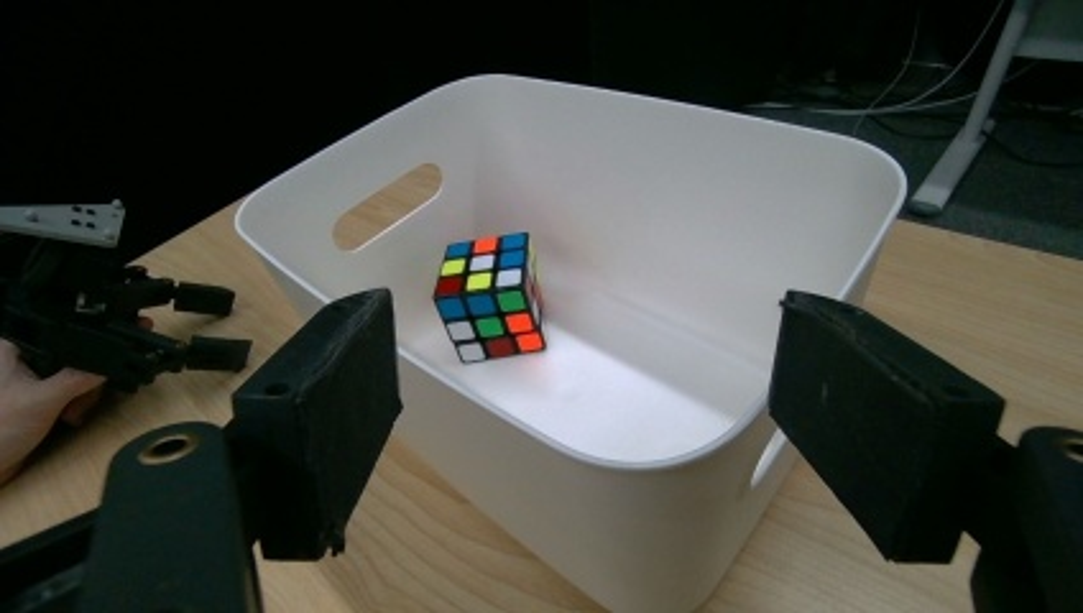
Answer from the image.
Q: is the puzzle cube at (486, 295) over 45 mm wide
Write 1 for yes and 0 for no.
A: 1
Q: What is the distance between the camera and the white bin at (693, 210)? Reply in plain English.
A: 303 mm, roughly.
